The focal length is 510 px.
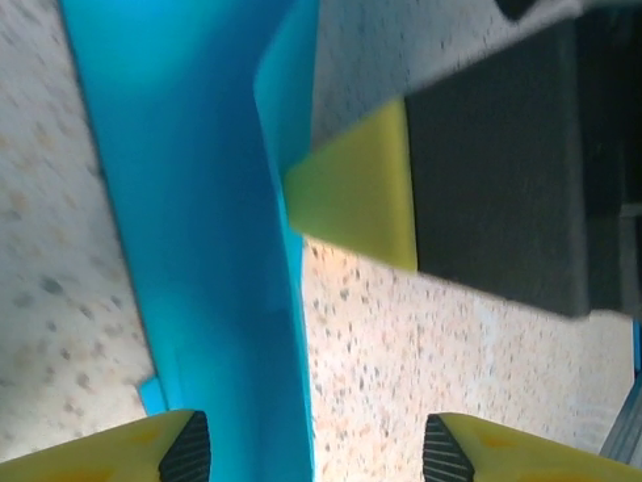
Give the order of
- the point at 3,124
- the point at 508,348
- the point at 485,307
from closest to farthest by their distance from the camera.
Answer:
the point at 3,124 → the point at 485,307 → the point at 508,348

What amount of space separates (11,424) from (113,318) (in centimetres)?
2.8

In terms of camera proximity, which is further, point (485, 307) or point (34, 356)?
point (485, 307)

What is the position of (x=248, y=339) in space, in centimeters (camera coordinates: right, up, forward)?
(-2.0, -2.7, 14.0)

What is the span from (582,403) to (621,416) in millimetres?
151

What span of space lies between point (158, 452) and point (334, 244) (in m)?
0.059

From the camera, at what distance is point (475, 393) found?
258mm

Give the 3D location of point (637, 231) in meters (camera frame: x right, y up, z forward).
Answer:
(0.065, 0.002, 0.106)

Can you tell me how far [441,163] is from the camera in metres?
0.101

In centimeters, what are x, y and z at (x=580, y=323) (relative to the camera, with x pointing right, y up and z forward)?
(20.5, -6.5, 40.4)

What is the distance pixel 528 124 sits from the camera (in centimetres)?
9.8

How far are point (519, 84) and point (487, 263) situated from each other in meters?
0.035

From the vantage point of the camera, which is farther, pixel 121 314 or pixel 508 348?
pixel 508 348

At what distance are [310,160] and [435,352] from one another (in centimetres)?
13.6

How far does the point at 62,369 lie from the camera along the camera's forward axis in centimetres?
10.5

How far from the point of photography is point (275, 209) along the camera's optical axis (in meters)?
0.143

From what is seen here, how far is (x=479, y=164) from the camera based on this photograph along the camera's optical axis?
0.328 feet

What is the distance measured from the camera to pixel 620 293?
10.5cm

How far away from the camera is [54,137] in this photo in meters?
0.104

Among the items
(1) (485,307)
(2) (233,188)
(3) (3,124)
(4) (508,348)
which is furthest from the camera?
(4) (508,348)

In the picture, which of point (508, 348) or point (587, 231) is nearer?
point (587, 231)

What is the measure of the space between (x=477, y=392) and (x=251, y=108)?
18.9 cm

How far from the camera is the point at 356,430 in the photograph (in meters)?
0.182
